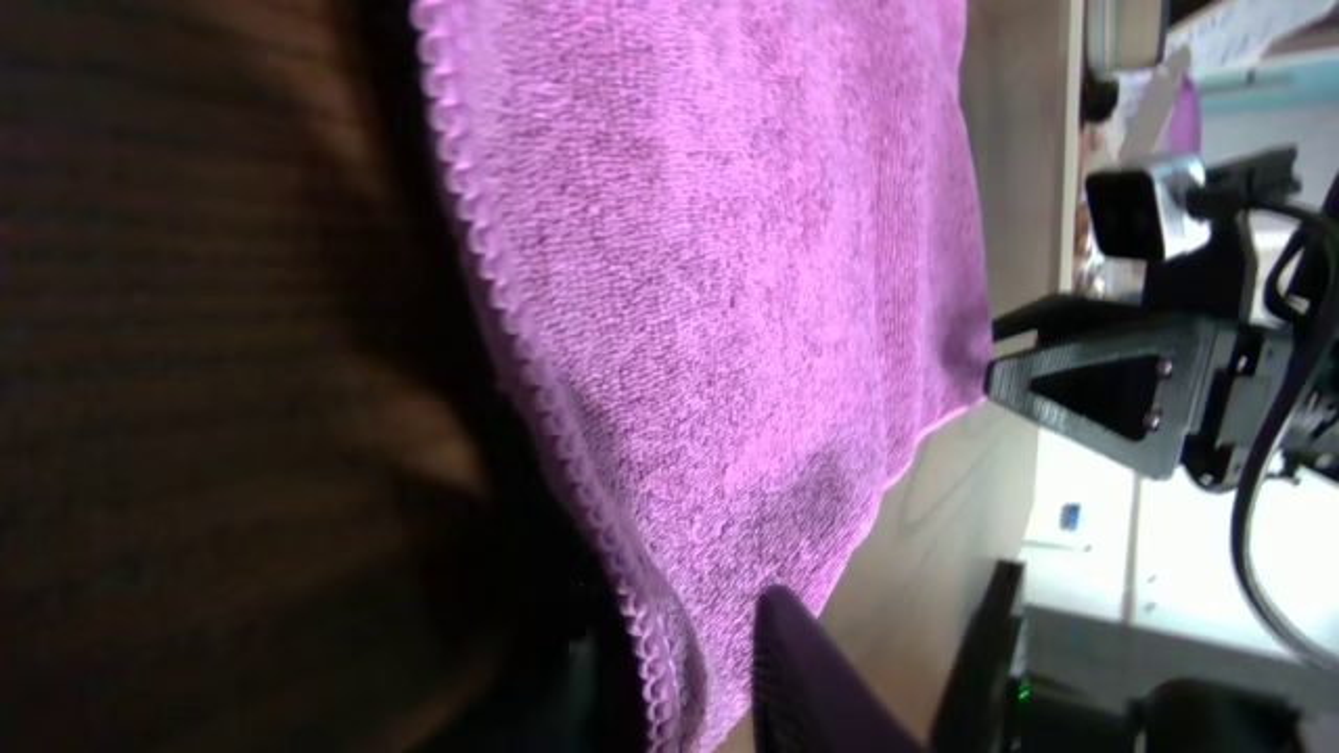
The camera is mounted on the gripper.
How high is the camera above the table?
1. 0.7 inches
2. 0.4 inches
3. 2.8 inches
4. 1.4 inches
3
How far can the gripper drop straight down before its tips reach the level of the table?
0.8 inches
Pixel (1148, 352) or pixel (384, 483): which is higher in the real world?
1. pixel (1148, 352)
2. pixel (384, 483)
1
